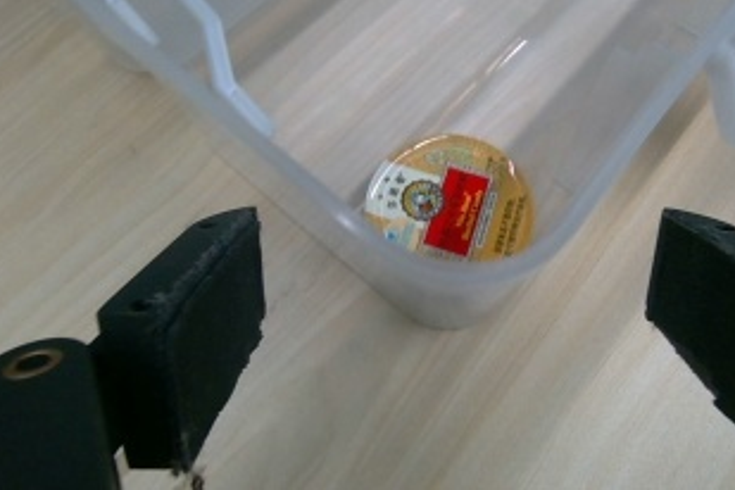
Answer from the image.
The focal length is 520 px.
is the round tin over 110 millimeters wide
No
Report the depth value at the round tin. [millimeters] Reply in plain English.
Close to 214 millimeters.
